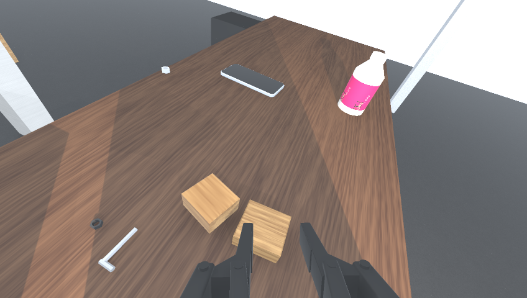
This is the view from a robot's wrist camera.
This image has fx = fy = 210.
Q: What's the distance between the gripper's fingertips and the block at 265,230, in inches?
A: 4.2 in.
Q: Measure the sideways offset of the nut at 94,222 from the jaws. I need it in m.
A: Left by 0.190 m.
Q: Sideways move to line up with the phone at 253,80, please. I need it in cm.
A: Left by 2.0 cm.
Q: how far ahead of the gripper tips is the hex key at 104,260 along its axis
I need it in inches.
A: 2.5 in.
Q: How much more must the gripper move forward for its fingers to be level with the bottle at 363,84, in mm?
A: 330 mm.
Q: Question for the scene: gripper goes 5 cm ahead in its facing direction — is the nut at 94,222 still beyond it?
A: Yes.
